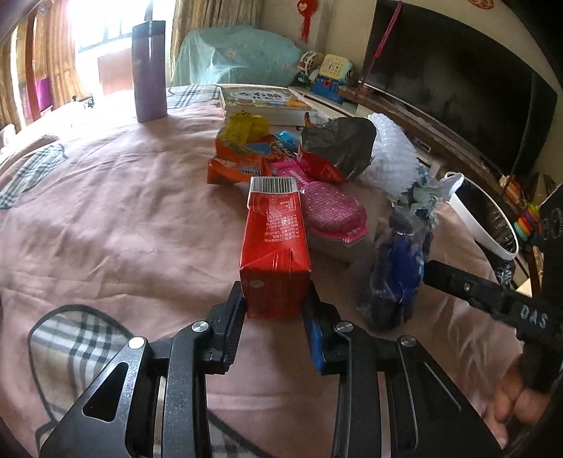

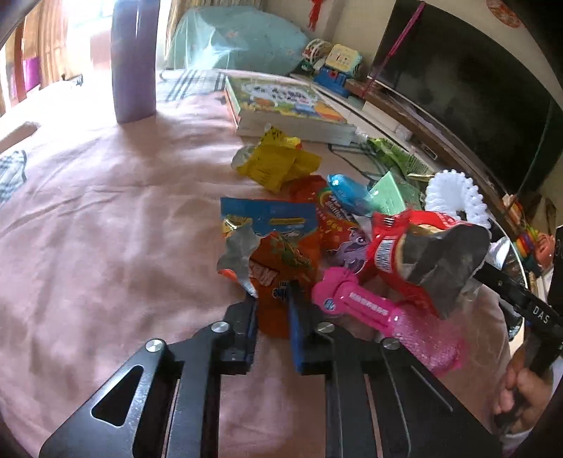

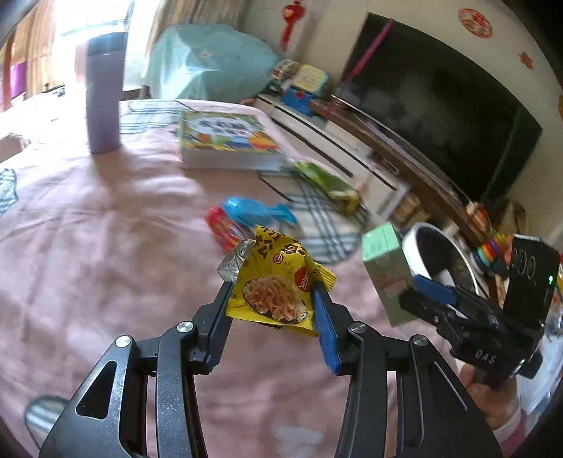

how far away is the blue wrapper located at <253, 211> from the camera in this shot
204 millimeters
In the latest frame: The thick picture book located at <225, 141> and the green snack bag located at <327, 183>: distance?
165 millimeters
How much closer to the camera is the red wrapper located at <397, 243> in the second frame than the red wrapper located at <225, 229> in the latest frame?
116 millimeters
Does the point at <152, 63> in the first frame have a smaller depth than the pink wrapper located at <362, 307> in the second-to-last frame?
no
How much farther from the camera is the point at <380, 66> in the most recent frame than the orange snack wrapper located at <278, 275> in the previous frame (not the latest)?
783 millimeters
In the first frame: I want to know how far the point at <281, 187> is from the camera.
138 millimeters
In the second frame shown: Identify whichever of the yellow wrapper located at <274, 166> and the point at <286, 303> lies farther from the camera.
the yellow wrapper located at <274, 166>
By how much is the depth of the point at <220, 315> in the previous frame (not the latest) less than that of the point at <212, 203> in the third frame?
134 millimeters
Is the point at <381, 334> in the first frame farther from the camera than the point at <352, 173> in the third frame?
no
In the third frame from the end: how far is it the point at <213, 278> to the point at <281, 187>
74 millimeters
